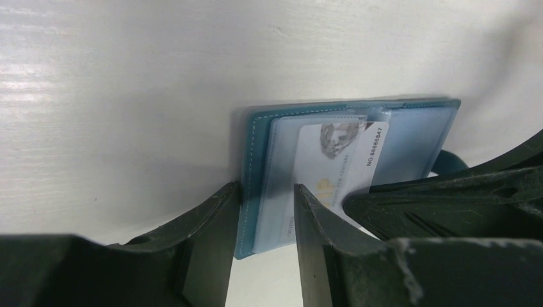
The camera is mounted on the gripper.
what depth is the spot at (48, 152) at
0.103m
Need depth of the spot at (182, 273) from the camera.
0.063m
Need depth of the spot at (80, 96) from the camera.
0.098m
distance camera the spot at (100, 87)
0.099m
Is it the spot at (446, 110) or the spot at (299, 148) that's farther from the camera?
the spot at (446, 110)
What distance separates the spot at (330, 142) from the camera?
0.146m
